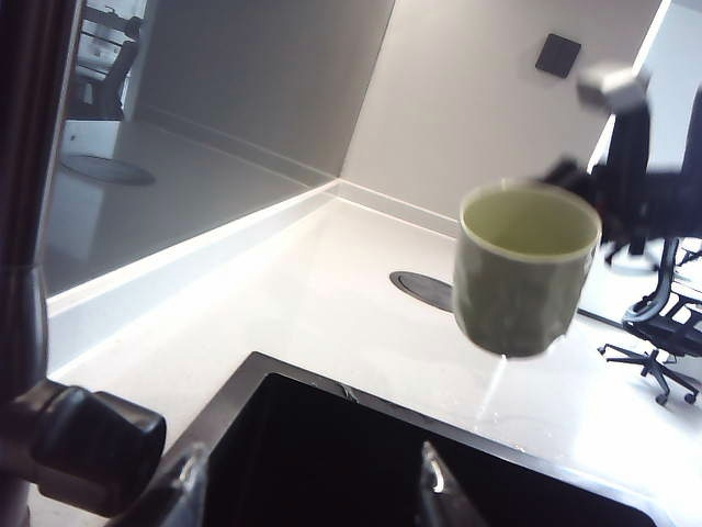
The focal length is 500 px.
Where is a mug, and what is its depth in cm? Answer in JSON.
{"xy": [530, 235], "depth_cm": 37.1}
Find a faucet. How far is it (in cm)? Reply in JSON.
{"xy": [67, 461], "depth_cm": 18.8}
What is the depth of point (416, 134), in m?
1.292
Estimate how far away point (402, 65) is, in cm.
125.4
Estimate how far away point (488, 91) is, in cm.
124.1
